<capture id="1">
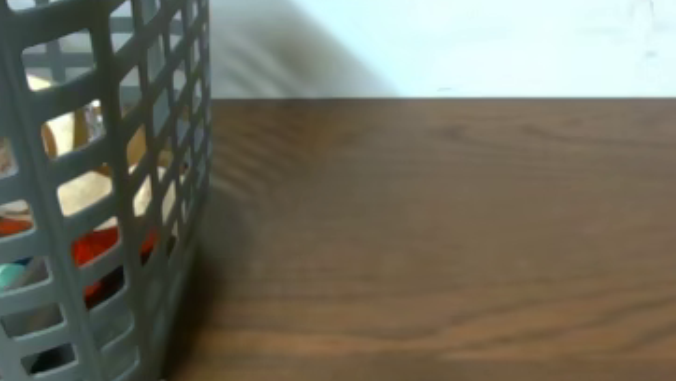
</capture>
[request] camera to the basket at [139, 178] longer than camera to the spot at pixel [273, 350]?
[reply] Nope.
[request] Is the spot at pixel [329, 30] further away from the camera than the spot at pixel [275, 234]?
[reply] Yep.
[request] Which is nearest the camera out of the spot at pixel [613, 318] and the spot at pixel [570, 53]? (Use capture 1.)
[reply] Between the spot at pixel [613, 318] and the spot at pixel [570, 53], the one more in the foreground is the spot at pixel [613, 318].
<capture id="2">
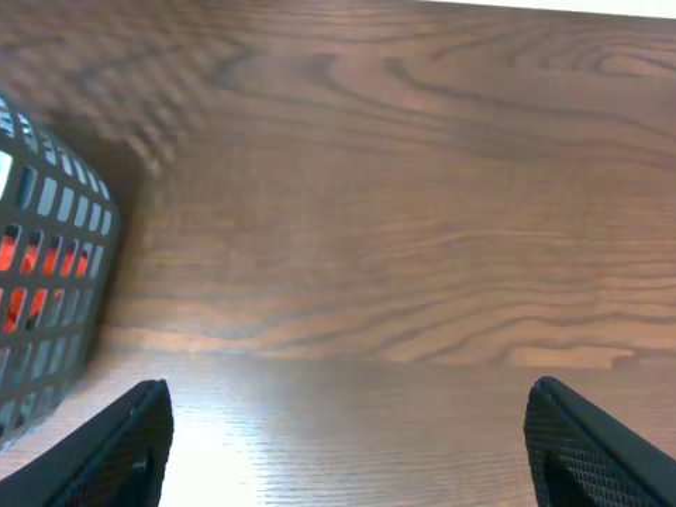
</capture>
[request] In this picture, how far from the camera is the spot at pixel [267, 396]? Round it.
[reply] From where the picture was taken, the spot at pixel [267, 396] is about 41cm away.
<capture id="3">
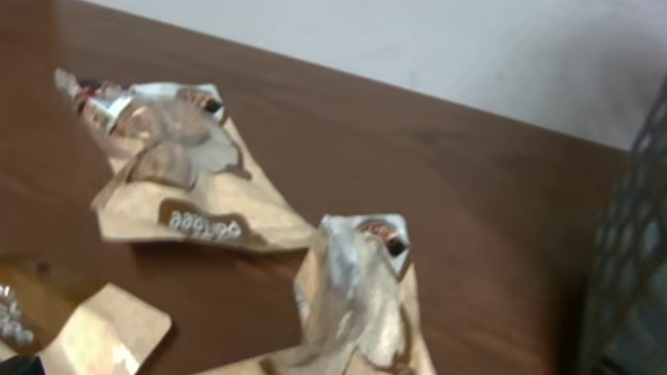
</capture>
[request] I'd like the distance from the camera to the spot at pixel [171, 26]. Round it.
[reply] The spot at pixel [171, 26] appears at a camera distance of 65cm.
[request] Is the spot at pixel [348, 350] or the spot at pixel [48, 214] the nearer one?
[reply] In the depth comparison of the spot at pixel [348, 350] and the spot at pixel [48, 214], the closer one is the spot at pixel [348, 350].
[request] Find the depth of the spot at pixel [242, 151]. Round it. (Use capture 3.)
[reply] The z-distance from the camera to the spot at pixel [242, 151] is 45cm.
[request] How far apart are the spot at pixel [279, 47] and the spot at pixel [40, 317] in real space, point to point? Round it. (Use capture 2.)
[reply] A straight line from the spot at pixel [279, 47] to the spot at pixel [40, 317] would be 31cm long.
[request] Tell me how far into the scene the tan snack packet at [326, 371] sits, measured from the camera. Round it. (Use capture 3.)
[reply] The camera is separated from the tan snack packet at [326, 371] by 24cm.
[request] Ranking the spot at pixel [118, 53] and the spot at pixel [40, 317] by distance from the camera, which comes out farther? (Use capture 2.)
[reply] Of the spot at pixel [118, 53] and the spot at pixel [40, 317], the more remote from the camera is the spot at pixel [118, 53].
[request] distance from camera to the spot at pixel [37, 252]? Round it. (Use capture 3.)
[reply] Measured from the camera, the spot at pixel [37, 252] is 32cm away.
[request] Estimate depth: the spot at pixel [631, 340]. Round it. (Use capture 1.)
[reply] Looking through the camera, the spot at pixel [631, 340] is about 34cm away.
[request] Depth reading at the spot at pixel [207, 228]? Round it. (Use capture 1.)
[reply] The spot at pixel [207, 228] is at a depth of 44cm.
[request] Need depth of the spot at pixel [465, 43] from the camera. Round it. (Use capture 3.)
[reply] The spot at pixel [465, 43] has a depth from the camera of 58cm.
